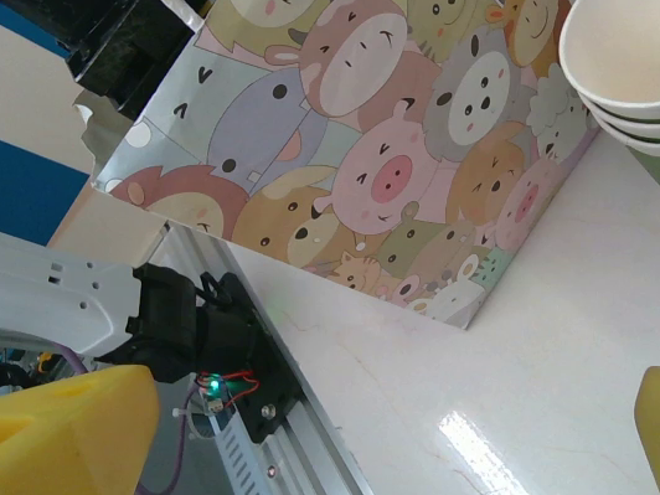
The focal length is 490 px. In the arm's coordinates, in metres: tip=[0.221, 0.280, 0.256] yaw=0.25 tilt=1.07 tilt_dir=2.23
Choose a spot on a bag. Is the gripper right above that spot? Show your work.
Bag: at (367, 130)
Spot straight below the gripper: (656, 437)
Offset right in the picture ≈ -0.057 m
Offset up in the picture ≈ 0.122 m
Picture right, in the arm's axes = (cos(yaw), sin(yaw)) = (cos(0.25), sin(0.25)) = (0.969, 0.247)
Picture up, in the arm's axes = (-sin(yaw), cos(yaw)) = (-0.247, 0.969)
Move = offset right × picture right + offset up × picture up = -0.057 × (0.969, 0.247) + 0.122 × (-0.247, 0.969) = (-0.085, 0.104) m
Goal = tip + move = (0.221, 0.280) + (-0.085, 0.104) = (0.136, 0.384) m
Distance to move = √((-0.085)² + 0.104²) = 0.134 m
Lined up (within 0.02 m)? 0.134 ≥ 0.02, so no
